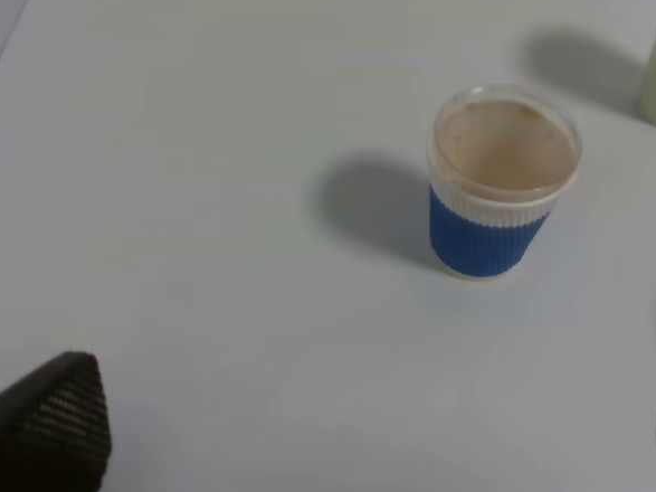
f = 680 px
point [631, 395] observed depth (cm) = 35.5
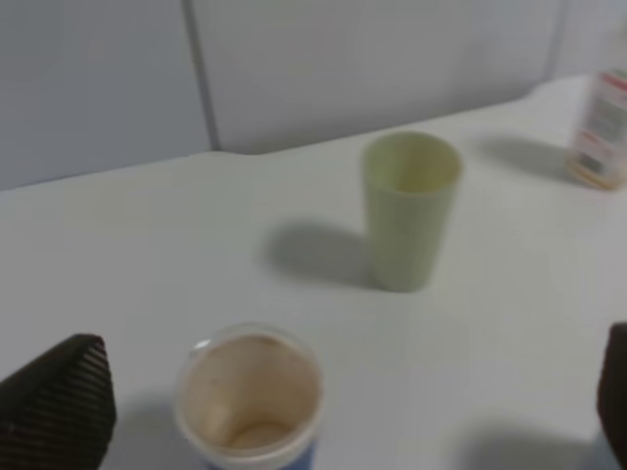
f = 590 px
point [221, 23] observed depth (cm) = 50.7
